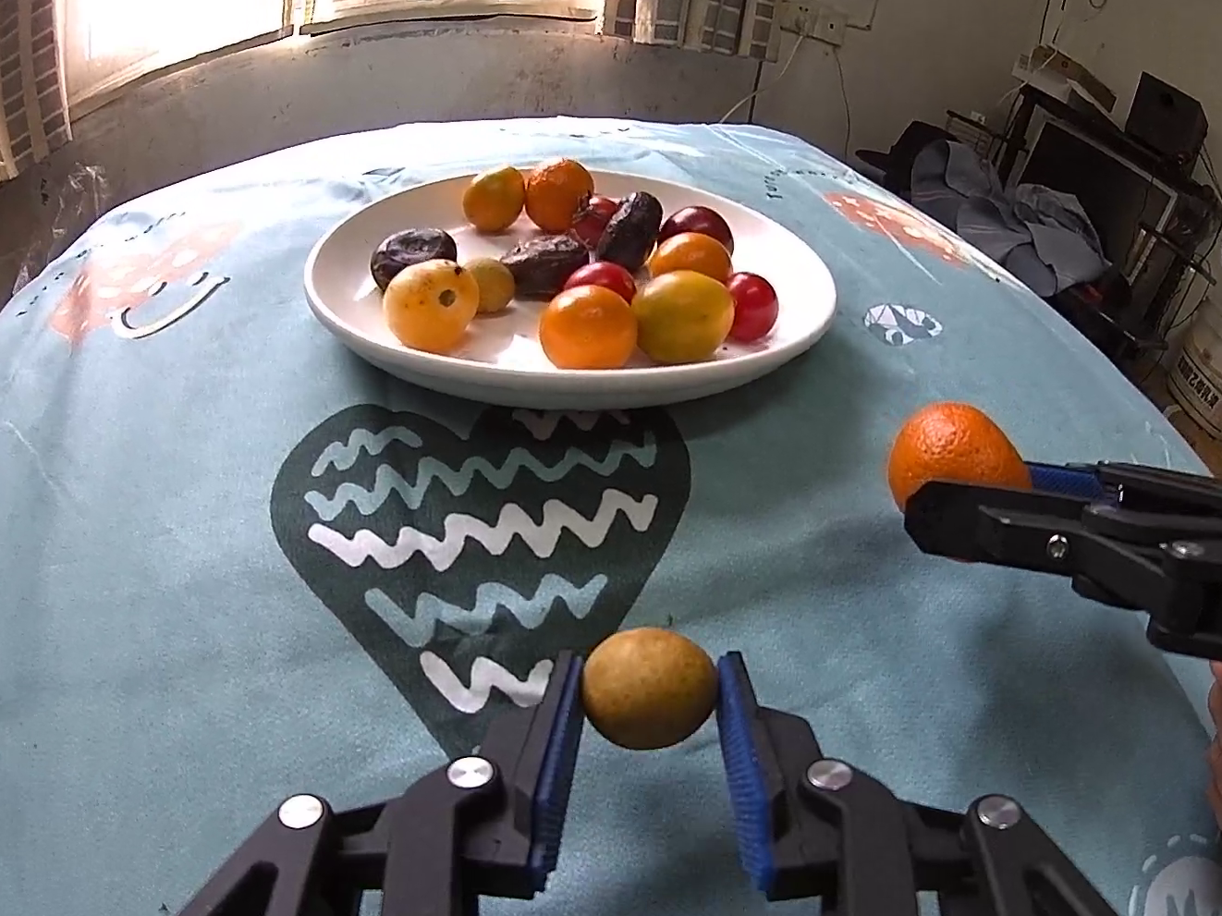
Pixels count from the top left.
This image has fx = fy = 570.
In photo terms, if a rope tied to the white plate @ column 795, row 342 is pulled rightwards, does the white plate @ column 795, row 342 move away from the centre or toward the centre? away from the centre
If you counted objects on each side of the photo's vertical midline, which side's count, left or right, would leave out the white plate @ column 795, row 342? left
